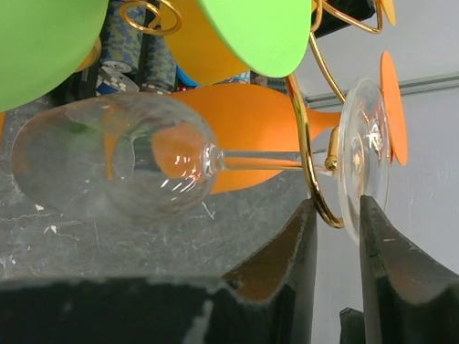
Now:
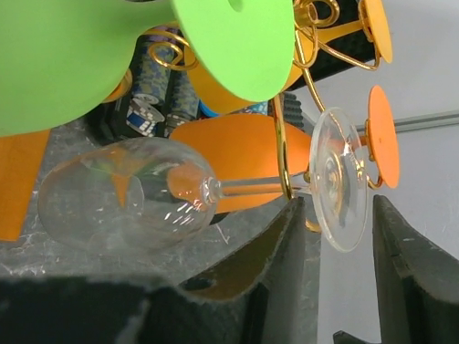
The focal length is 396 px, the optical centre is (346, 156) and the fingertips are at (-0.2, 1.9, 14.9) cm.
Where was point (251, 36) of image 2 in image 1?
out of view
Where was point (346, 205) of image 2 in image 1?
[366, 188]
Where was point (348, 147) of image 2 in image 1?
[376, 126]
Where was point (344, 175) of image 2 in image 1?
[366, 156]
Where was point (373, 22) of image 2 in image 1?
out of view
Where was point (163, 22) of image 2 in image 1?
out of view
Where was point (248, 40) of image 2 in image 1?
out of view
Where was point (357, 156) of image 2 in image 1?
[381, 135]
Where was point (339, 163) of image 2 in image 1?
[362, 144]
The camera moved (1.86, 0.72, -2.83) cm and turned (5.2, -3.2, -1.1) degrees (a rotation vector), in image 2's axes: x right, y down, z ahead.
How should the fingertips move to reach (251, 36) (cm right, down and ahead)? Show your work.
Match in image 1: out of view, so can't triangulate
Estimated depth ≈ 13.9 cm
Right of the camera = (x - centre x) * depth / focal length = (251 - 346) * 13.9 / 396 = -3.3 cm
Down from the camera = (y - centre y) * depth / focal length = (36 - 156) * 13.9 / 396 = -4.2 cm
From the fingertips = (right, down, depth) - fingertips = (-3.3, -4.2, 13.9) - (-0.2, 1.9, 14.9) = (-3.1, -6.1, -1.0) cm
Is that point where the fingertips would close? no
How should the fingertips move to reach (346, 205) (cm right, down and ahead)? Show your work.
Match in image 1: (366, 188)
Lens distortion: small
Corrected for the turn = (366, 188) rotated by (-5.2, 3.2, 1.1) degrees = (388, 225)
Disparity in x = 388 - 346 = 42 px
Pixels from centre = 388 - 346 = 42 px
Depth = (focal length * move right - pixels from centre * move ahead) / disparity = (396 * 1.86 - 42 * (-2.83)) / 42 = (736.56 - (-118.86)) / 42 = 855.42 / 42 = 20.4 cm
Right of the camera = (x - centre x) * depth / focal length = (346 - 346) * 20.4 / 396 = 0.0 cm
Down from the camera = (y - centre y) * depth / focal length = (205 - 156) * 20.4 / 396 = 2.5 cm
From the fingertips = (right, down, depth) - fingertips = (0.0, 2.5, 20.4) - (-0.2, 1.9, 14.9) = (0.2, 0.6, 5.5) cm
Is that point where the fingertips would close? no
